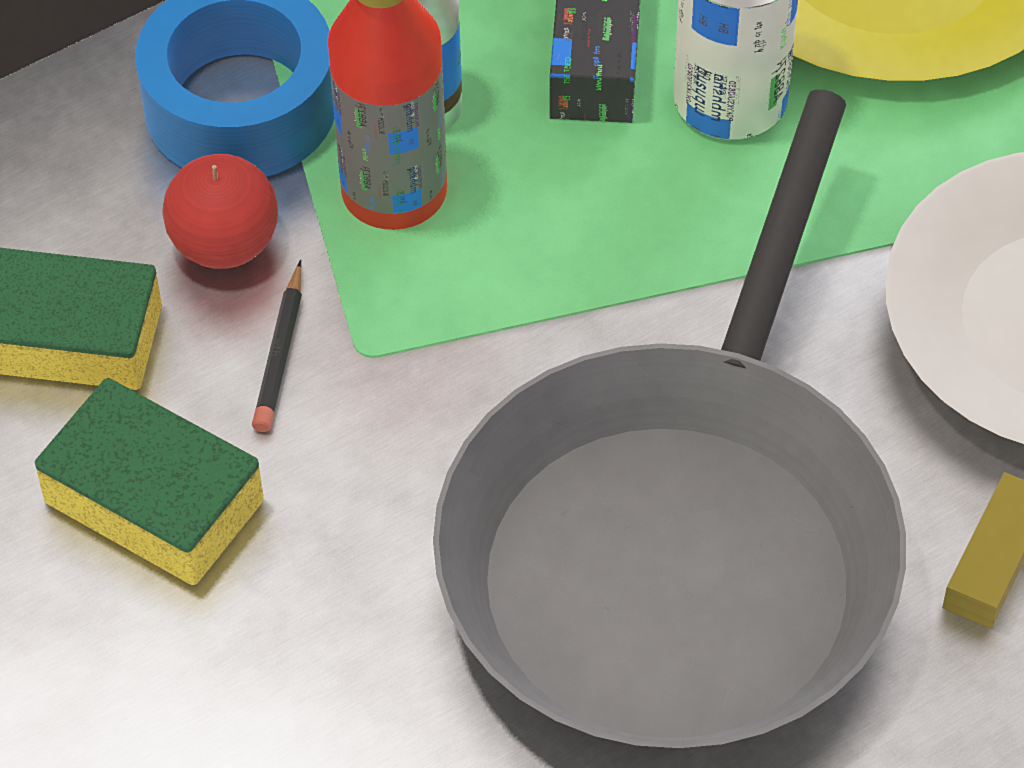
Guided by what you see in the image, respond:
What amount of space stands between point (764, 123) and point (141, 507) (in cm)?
43.1

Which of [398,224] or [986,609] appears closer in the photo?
[986,609]

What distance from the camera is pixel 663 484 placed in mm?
1626

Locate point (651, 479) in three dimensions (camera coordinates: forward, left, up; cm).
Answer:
(162.8, -7.4, -5.1)

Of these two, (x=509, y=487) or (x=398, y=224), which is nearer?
(x=509, y=487)

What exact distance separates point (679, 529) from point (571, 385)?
0.095 m

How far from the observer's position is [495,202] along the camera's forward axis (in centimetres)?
173.6

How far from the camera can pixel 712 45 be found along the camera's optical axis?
5.552ft

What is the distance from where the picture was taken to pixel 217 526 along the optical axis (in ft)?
5.201

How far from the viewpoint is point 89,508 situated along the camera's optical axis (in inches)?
62.89

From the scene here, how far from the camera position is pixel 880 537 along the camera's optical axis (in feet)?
5.165

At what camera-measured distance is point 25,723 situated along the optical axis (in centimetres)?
155.4

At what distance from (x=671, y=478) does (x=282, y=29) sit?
36.0 centimetres

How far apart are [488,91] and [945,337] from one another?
30.9 cm

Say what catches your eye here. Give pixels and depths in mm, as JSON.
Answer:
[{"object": "sponge", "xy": [150, 480], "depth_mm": 1589}, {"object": "pan", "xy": [677, 523], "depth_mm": 1612}]

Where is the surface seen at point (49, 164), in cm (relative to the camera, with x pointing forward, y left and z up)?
(175.7, 26.4, 12.5)

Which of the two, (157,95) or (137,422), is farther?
(157,95)

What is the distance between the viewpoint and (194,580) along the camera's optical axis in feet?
5.226
